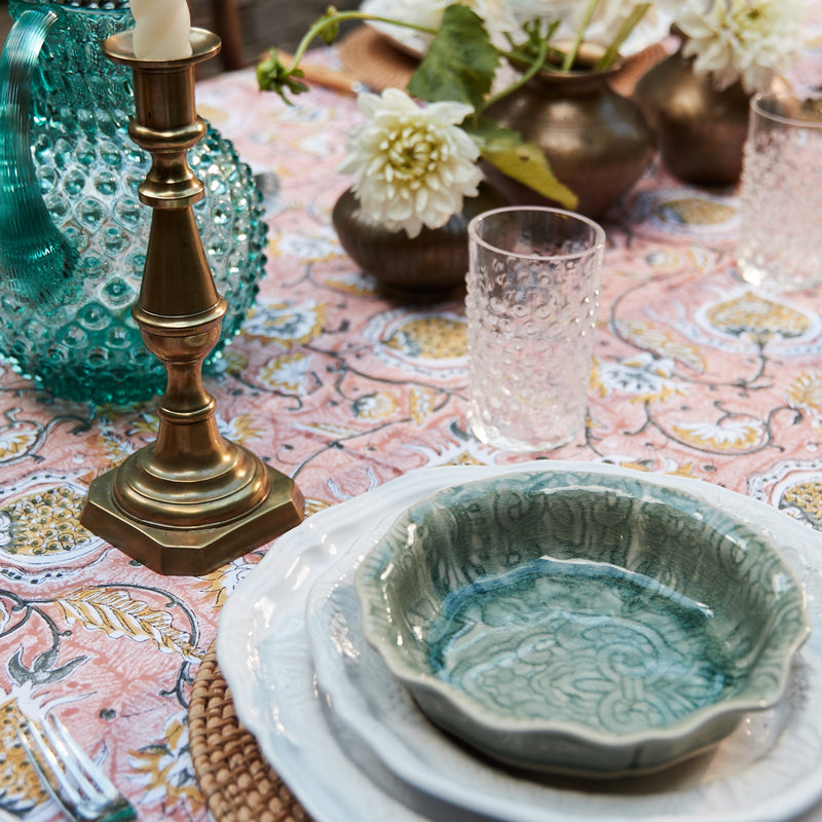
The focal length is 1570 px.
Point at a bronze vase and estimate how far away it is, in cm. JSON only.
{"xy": [578, 135], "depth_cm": 95.5}
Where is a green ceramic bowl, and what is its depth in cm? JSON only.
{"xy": [582, 619], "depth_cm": 62.8}
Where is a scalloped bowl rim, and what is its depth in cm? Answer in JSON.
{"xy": [564, 725], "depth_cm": 54.1}
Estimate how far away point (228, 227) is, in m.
0.788
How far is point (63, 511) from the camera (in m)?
0.744
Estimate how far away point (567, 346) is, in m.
0.788
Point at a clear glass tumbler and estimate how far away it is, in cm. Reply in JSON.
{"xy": [531, 324], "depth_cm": 78.5}
